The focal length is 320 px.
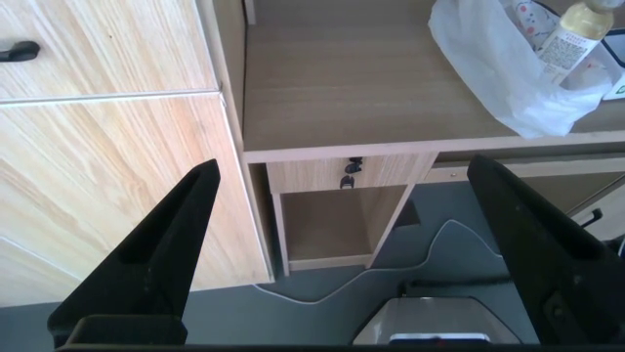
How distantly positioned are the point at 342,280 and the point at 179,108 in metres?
0.856

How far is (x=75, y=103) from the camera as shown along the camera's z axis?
376mm

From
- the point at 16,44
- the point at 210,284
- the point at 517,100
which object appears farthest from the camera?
the point at 210,284

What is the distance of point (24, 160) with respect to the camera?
449mm

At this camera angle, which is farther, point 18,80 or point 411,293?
point 411,293

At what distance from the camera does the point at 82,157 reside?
45.4cm

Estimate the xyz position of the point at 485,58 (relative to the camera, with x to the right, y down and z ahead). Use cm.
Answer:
(28.7, -20.5, 51.6)

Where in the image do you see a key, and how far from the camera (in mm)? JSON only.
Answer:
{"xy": [352, 169], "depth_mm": 535}

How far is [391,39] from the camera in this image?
2.106ft

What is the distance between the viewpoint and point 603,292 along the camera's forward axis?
0.233 ft

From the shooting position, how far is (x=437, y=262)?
1125mm

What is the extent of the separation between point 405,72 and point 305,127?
233mm

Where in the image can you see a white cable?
(391, 270)

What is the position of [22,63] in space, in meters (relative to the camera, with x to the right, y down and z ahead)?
(-0.297, -0.126, 0.331)

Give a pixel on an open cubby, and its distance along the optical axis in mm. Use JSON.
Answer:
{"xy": [332, 220], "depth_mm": 1067}

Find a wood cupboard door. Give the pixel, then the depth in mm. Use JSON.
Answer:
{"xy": [99, 147], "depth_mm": 440}

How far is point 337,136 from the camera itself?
0.496m

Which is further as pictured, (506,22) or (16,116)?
(506,22)

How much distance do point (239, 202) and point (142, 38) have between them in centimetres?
32.8

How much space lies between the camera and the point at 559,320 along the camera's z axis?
0.265 feet

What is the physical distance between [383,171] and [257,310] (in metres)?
0.704
